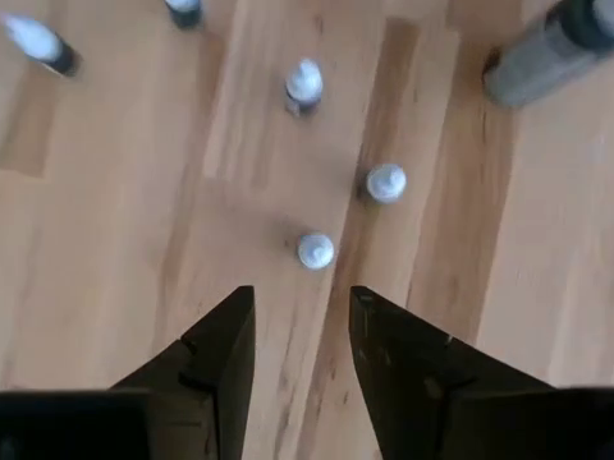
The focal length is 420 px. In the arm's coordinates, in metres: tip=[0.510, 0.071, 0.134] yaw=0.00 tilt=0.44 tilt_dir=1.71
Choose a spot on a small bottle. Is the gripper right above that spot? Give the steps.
Small bottle: pixel (39, 42)
Going straight down, the gripper lands at: (300, 278)
Gap right in the image ≈ -0.135 m
Gap up in the image ≈ 0.122 m
Image right, in the arm's axes = (cos(yaw), sin(yaw)) = (cos(0.00), sin(0.00)) = (1.000, 0.000)
Image up, in the arm's axes = (-sin(yaw), cos(yaw)) = (0.000, 1.000)
Move = gap right × image right + gap up × image up = -0.135 × (1.000, 0.000) + 0.122 × (0.000, 1.000) = (-0.135, 0.122) m
Goal = tip + move = (0.510, 0.071) + (-0.135, 0.122) = (0.375, 0.193) m
Distance to move = √((-0.135)² + 0.122²) = 0.182 m
Lined up (within 0.02 m)? 0.182 ≥ 0.02, so no
